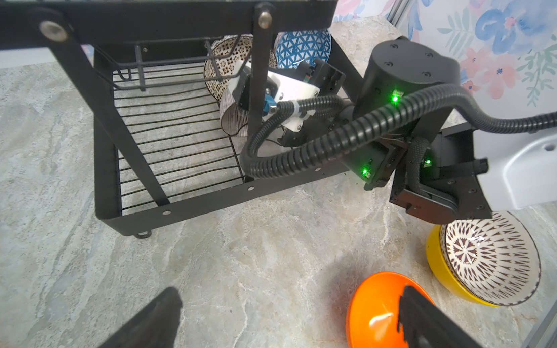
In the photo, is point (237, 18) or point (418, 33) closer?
point (237, 18)

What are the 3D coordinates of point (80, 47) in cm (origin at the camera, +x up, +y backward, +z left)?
(5.3, -10.5, 8.8)

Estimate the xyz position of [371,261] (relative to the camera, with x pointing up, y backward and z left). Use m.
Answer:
(-0.118, -0.321, -0.135)

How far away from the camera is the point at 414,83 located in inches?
5.80

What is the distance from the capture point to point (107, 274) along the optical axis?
0.27 m

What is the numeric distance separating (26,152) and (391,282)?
502mm

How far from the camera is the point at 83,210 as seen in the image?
0.30m

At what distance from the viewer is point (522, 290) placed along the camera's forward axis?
0.846 ft

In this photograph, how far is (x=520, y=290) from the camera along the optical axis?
259 mm

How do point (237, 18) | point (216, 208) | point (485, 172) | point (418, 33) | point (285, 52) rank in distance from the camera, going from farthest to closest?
point (418, 33) → point (285, 52) → point (216, 208) → point (485, 172) → point (237, 18)

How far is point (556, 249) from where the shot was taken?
37.8cm

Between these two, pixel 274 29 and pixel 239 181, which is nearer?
pixel 274 29

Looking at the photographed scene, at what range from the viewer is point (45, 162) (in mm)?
320

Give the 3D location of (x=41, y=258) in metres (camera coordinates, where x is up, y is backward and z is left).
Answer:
(-0.088, -0.270, 0.265)

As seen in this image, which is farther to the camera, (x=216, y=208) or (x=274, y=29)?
(x=216, y=208)

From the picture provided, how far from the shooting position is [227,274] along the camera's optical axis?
0.944ft

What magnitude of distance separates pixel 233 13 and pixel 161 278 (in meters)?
0.27

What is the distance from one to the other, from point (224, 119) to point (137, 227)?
171mm

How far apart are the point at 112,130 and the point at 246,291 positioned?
0.22m

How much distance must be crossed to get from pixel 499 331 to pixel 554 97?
1.667 ft

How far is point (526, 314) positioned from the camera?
31.7 cm

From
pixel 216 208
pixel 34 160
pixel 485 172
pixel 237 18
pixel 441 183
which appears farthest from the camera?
pixel 34 160

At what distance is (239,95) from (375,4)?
2.259ft
